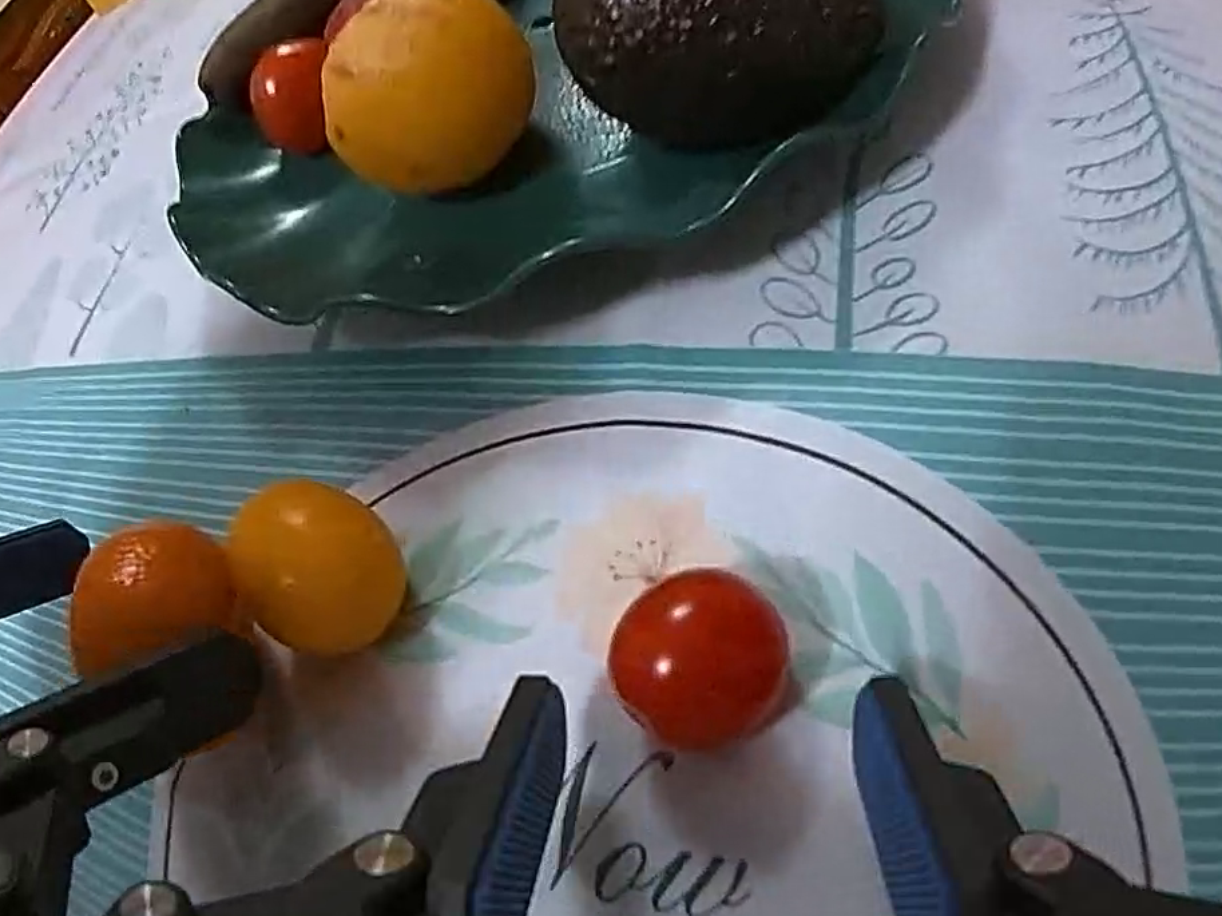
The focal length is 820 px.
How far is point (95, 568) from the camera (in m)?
0.123
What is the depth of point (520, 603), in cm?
14.8
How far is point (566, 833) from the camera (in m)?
0.128
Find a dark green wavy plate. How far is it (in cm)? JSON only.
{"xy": [277, 261], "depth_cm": 18.1}
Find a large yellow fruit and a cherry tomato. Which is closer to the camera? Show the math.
Large yellow fruit: pixel (425, 87), depth ≈ 15.6 cm
Cherry tomato: pixel (697, 659), depth ≈ 11.5 cm
Depths: 11.5 < 15.6
Answer: cherry tomato
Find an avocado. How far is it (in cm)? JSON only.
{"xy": [718, 11], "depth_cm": 14.2}
